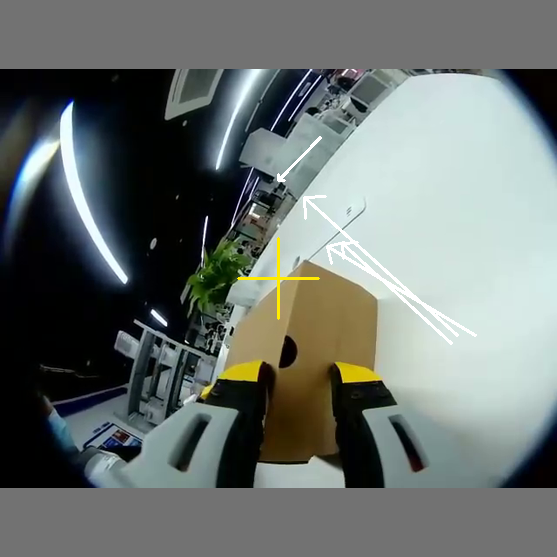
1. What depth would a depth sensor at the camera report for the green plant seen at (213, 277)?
Approximately 74.8 cm.
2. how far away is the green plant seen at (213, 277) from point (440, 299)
Approximately 78.6 cm.
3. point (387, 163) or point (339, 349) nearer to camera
Point (339, 349).
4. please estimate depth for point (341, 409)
Approximately 6.7 cm.
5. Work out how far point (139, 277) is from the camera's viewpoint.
Approximately 256.0 cm.
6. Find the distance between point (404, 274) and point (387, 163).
Approximately 23.6 cm.
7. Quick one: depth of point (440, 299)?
Approximately 10.9 cm.
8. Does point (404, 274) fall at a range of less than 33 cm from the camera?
Yes.
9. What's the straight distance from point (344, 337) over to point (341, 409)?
Approximately 6.6 cm.
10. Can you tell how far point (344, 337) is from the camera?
Approximately 12.9 cm.
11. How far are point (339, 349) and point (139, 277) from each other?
Approximately 378.5 cm.
